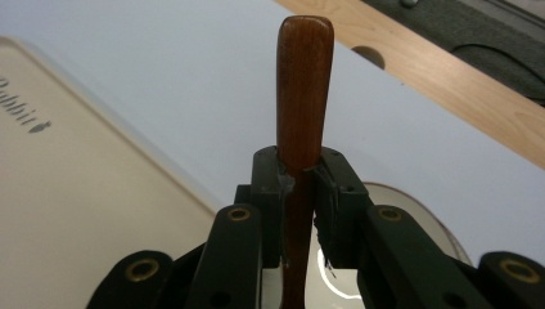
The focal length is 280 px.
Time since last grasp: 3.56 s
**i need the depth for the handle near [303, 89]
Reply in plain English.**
Around 8.2 cm.

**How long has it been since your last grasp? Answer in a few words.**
3.56 s

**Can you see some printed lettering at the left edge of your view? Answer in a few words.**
Yes, there is lettering.

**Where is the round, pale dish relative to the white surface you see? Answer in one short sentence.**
The round, pale dish is on the white surface.

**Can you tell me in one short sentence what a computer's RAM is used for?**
RAM temporarily holds the data and programs a computer is currently using.

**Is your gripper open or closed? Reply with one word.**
Closed

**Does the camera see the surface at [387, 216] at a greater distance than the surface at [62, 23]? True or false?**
false

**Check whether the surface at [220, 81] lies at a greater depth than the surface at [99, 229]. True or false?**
true

